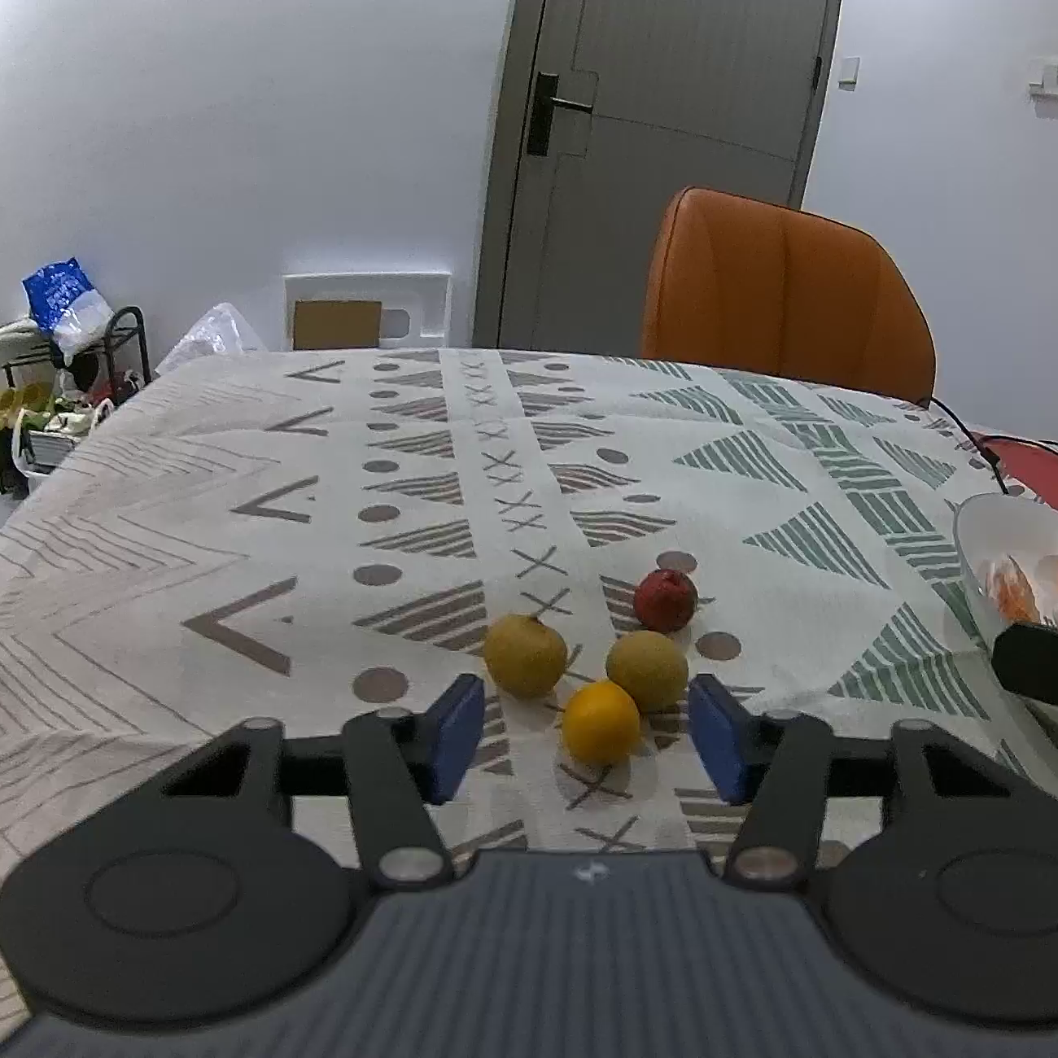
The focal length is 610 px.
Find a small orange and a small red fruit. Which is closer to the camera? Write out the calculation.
Small orange: pixel (602, 721), depth ≈ 17.2 cm
Small red fruit: pixel (666, 601), depth ≈ 22.5 cm
Compare the depths: 17.2 < 22.5
Answer: small orange
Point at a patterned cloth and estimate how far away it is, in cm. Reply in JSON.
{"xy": [303, 538], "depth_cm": 23.6}
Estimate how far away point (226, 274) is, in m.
1.316
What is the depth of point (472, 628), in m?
0.213
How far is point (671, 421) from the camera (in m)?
0.385
